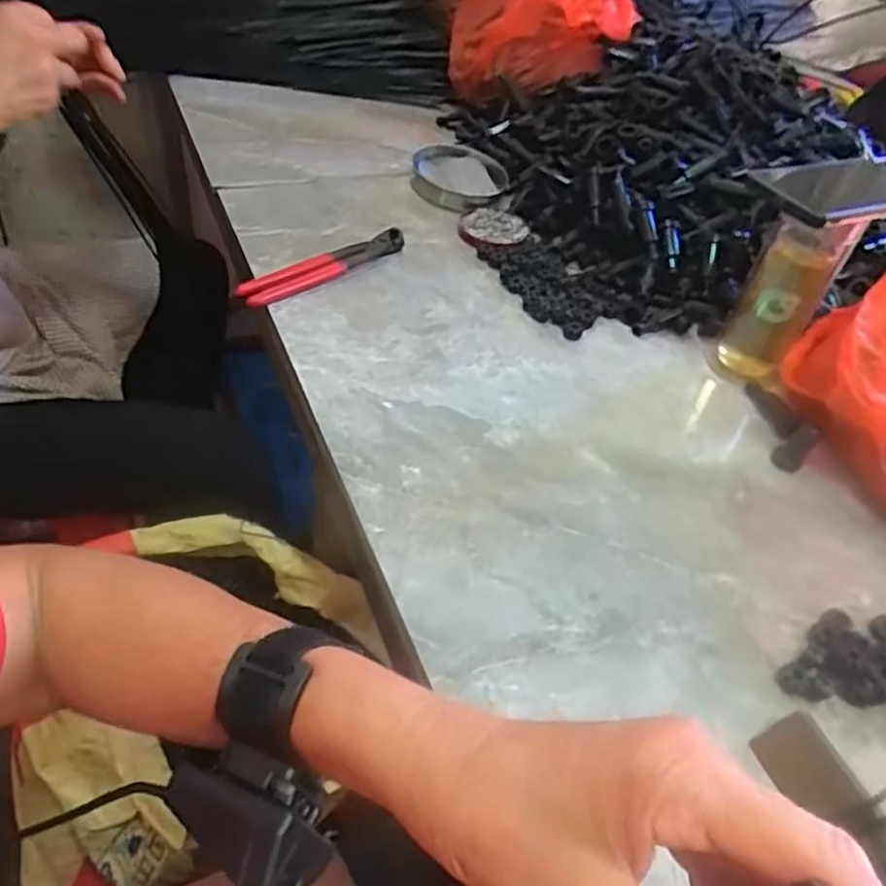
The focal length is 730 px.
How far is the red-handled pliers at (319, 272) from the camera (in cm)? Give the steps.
Opposite edges: (239, 298), (404, 238)
Real size across the line of sight ≈ 17.8 cm
Size in pixels = sqrt((404 - 239)^2 + (298 - 238)^2) = 176 px
Depth = focal length * real size / size in pixels = 730 * 17.8 / 176 = 73.8 cm
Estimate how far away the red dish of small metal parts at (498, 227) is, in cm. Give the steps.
Opposite edges: (457, 228), (529, 228)
Real size across the line of sight ≈ 8.2 cm
Size in pixels = 529 - 457 = 72 px
Depth = focal length * real size / size in pixels = 730 * 8.2 / 72 = 83.1 cm
